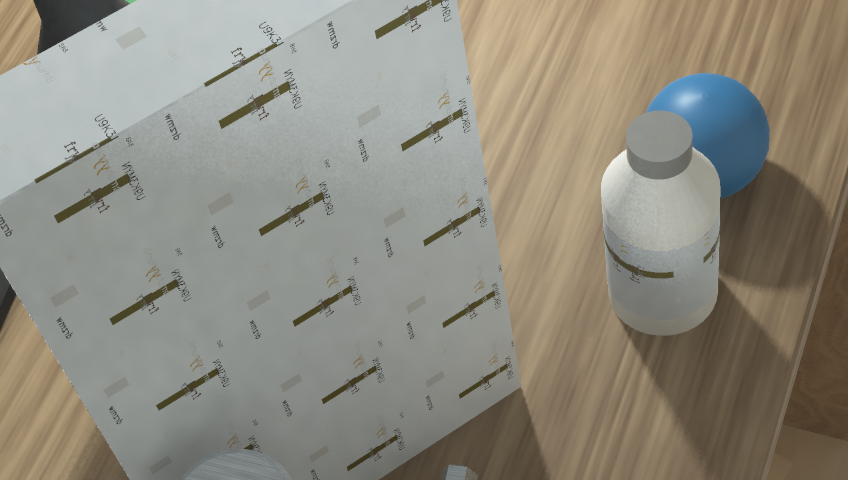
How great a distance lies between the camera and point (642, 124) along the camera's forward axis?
74.1 cm

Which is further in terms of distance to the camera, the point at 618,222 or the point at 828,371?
the point at 828,371

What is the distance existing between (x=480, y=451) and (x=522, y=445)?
0.02m

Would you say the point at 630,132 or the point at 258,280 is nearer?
the point at 258,280

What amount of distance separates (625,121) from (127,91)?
415 millimetres

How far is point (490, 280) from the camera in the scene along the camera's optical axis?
73.1 centimetres

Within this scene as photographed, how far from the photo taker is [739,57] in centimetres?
92.1

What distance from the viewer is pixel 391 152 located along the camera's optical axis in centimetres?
62.8

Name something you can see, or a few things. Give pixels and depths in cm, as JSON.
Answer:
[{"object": "bottle", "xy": [661, 227], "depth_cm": 74.9}]

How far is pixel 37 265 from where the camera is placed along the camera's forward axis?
558mm

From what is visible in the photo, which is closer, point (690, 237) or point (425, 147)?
point (425, 147)

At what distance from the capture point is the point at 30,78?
55.8 centimetres

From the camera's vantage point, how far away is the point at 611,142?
898 mm

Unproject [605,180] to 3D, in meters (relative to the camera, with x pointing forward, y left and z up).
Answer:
(0.769, -0.086, 0.028)

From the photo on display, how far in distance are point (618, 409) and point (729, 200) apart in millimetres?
140

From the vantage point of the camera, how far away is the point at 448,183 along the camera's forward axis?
66.3cm

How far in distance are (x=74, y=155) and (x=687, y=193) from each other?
31.6 centimetres

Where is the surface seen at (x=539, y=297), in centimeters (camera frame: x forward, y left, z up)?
(84.5, -6.0, -3.0)
